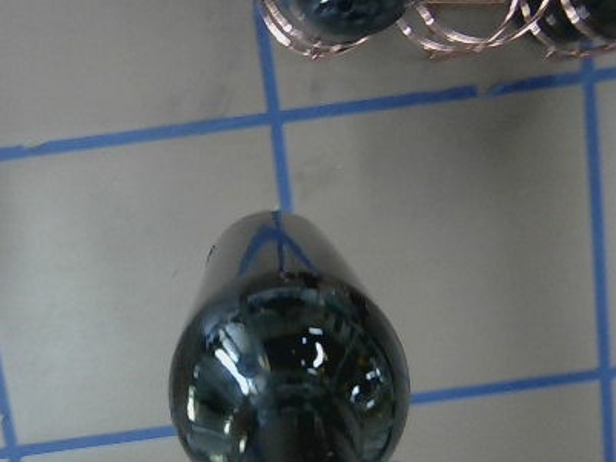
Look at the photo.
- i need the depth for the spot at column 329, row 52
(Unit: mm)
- 531 millimeters
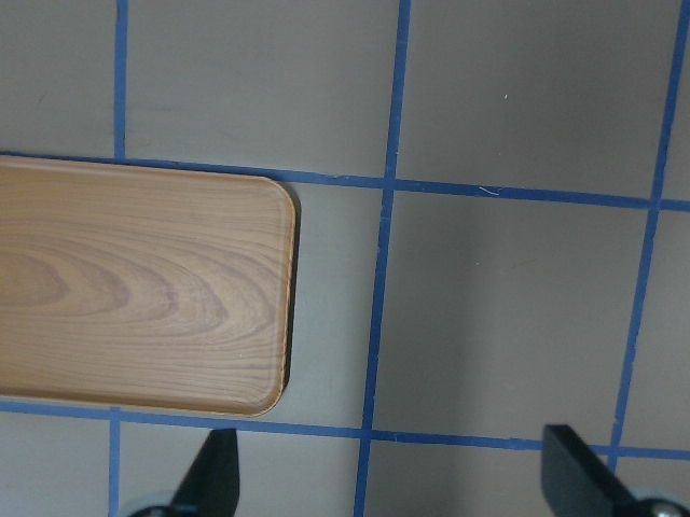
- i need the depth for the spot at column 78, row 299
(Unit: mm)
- 469 millimeters
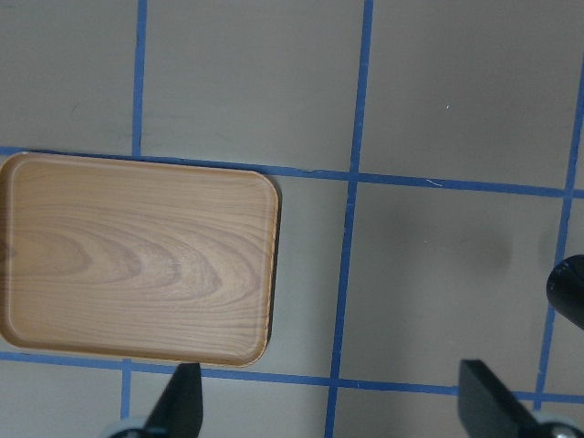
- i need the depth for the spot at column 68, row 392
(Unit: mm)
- 503 millimeters
